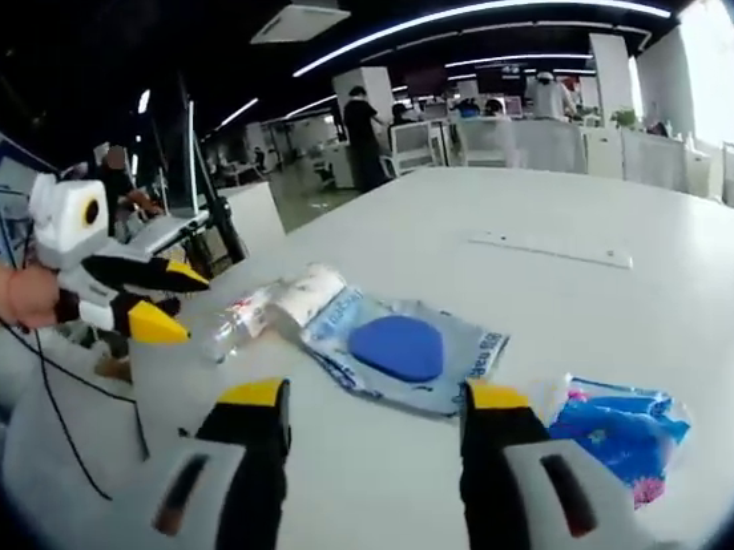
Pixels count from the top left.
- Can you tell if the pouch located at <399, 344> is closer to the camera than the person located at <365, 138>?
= yes
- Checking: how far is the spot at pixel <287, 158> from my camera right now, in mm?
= 5166
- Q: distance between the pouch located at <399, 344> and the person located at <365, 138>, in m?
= 3.543
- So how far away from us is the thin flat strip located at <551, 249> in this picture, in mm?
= 381
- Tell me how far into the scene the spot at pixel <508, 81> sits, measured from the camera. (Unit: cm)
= 224.6
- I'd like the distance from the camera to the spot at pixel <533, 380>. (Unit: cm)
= 21.2
